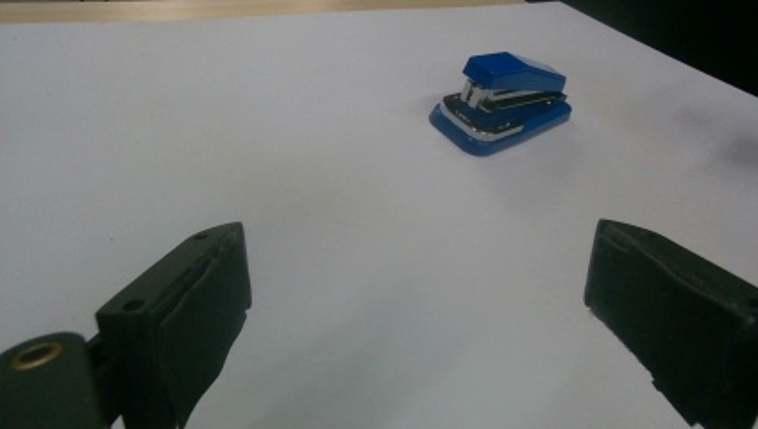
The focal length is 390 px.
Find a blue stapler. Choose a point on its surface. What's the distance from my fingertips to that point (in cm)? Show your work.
Where the fingertips would meet: pixel (412, 240), depth ≈ 11.4 cm
Blue stapler: pixel (508, 104), depth ≈ 28.5 cm
Ahead = object depth - fingertip depth = 28.5 - 11.4 = 17.1 cm
Right of the fingertips ≈ 8.6 cm
Down from the fingertips ≈ -8.9 cm
Total distance = √(ahead² + right² + down²) = √(17.1² + 8.6² + (-8.9)²) = 21.1 cm
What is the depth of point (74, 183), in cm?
19.6
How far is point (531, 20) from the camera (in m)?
0.517
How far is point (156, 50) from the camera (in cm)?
29.1
